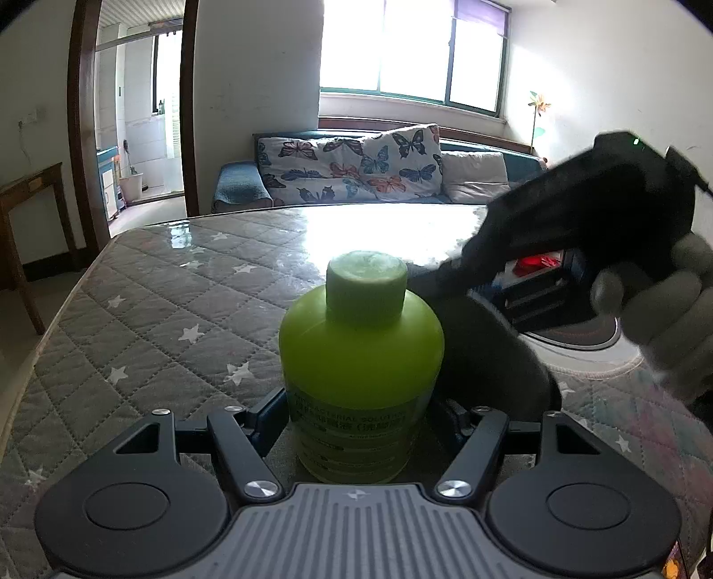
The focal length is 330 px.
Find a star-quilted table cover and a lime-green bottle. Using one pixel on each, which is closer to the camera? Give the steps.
Star-quilted table cover: at (156, 321), depth ≈ 26.6 cm
Lime-green bottle: at (361, 356), depth ≈ 10.2 cm
Depths: 10.2 < 26.6
Closer: lime-green bottle
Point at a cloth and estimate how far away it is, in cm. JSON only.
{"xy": [490, 356], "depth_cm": 15.2}
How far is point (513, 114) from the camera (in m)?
2.595
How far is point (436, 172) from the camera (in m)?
1.928
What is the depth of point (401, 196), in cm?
187.6
